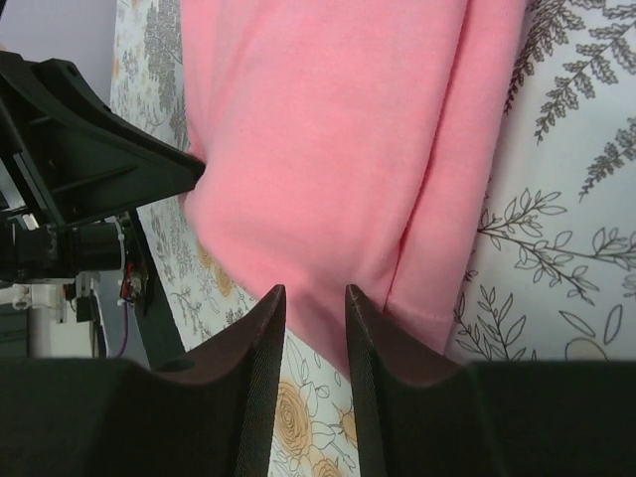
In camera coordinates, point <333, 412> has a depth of 174 millimetres.
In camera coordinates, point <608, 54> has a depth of 87 millimetres.
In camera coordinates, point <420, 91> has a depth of 108 millimetres.
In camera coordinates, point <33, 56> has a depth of 573 millimetres.
